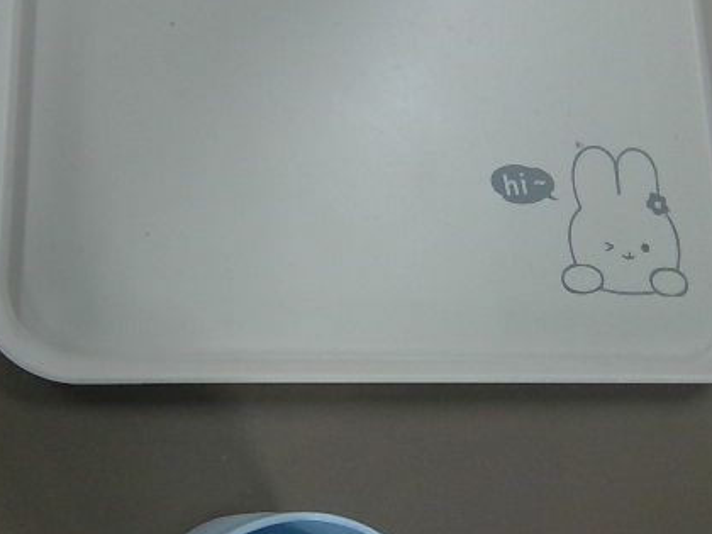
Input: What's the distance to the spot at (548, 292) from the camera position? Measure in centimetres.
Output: 31.8 centimetres.
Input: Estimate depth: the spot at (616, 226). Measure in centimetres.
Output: 33.5 centimetres.
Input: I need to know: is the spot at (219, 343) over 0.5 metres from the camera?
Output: No.
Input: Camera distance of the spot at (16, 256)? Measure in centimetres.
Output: 25.0 centimetres.
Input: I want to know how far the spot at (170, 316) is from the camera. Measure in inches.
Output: 10.4 inches.
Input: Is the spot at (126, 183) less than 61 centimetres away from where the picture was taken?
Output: Yes.
